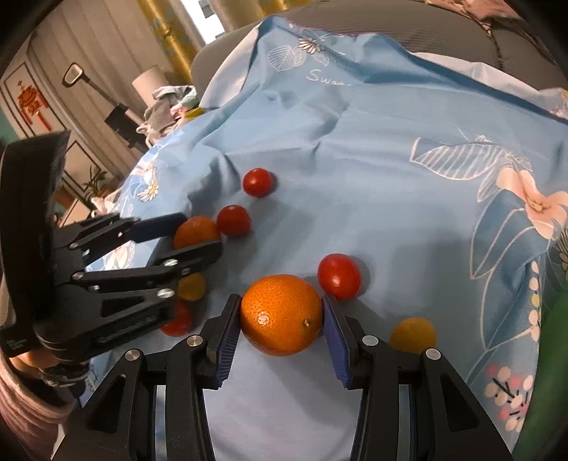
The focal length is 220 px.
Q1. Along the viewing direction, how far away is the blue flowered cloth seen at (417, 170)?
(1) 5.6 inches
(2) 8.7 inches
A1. (1) 5.6 inches

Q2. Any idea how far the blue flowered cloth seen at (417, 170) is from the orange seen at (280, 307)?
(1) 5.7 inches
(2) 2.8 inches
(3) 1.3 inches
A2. (1) 5.7 inches

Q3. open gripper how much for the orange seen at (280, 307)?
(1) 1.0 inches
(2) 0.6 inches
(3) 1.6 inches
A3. (3) 1.6 inches

